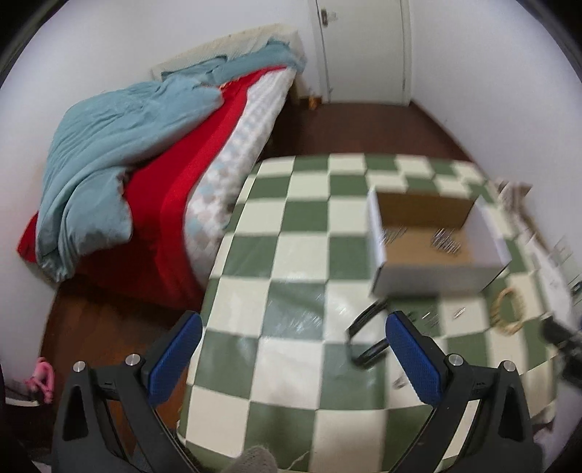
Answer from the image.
Operator: how far is pixel (302, 258) from the bed at (152, 153) in real life
In metres, please.
Robot: 0.512 meters
Operator: how far is the green-and-cream checkered table at (283, 262) from the open cardboard box at (437, 281) in real life
In metres, please.
Robot: 0.200 meters
Operator: how far is pixel (181, 303) from pixel (208, 311) in real life
In metres, please.
Robot: 0.280 meters
Operator: how far is pixel (308, 321) from pixel (234, 416) in real life
In metres, please.
Robot: 0.144 meters
Operator: how far is pixel (265, 340) from pixel (322, 133) in real life
In metres, please.
Robot: 1.539 meters
Operator: Distance from camera: which is greater, the bed at (152, 153) or the open cardboard box at (437, 281)?
Robot: the bed
